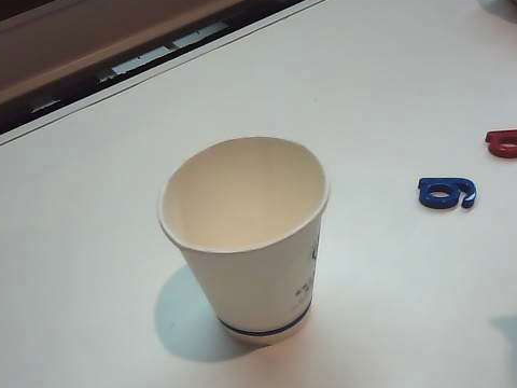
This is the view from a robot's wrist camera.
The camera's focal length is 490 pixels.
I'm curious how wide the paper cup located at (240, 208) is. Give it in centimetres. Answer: 7 cm
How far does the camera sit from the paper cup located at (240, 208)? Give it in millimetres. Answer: 246 mm
